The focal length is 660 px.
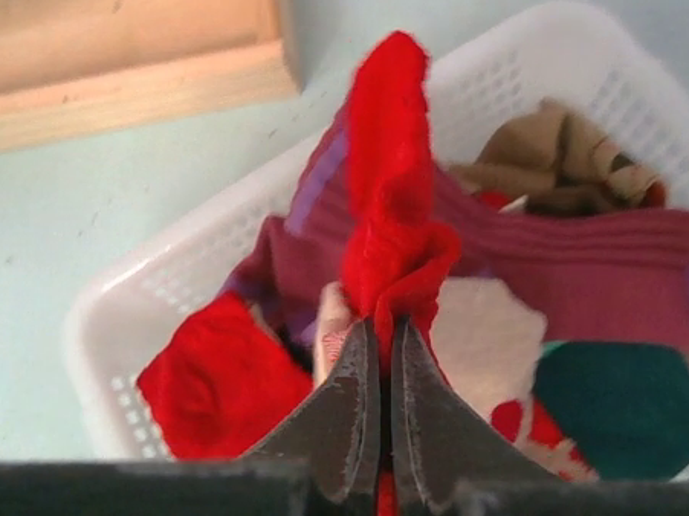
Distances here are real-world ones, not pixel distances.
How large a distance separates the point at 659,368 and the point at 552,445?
0.072 metres

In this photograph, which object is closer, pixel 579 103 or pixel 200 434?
pixel 200 434

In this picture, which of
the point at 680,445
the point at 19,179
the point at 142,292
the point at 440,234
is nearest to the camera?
the point at 440,234

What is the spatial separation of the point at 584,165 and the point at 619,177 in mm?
25

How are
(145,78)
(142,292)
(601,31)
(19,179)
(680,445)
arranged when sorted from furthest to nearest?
(19,179)
(145,78)
(142,292)
(601,31)
(680,445)

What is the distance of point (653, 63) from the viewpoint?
334mm

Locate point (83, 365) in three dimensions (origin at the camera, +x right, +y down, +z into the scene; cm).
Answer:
(-13.6, 5.7, 35.6)

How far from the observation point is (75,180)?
0.500 meters

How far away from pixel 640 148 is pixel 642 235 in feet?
0.170

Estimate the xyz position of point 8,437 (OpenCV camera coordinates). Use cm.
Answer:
(-23.0, 12.4, 46.7)

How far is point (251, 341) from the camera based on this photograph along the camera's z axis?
13.27 inches

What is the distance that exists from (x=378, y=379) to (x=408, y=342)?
20mm

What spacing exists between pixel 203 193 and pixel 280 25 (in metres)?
0.128

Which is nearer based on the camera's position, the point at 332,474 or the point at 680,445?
the point at 332,474

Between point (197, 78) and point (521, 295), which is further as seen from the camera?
point (197, 78)

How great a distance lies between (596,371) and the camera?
32.8cm

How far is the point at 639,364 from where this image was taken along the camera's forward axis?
1.077 feet

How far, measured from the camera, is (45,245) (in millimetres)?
493

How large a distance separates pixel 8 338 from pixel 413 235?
432mm

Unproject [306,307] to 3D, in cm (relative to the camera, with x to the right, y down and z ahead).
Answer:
(-1.9, 2.6, 34.3)

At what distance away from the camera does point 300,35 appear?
19.35 inches

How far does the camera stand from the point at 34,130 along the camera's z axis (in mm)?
489

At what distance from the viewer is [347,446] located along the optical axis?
0.081 metres
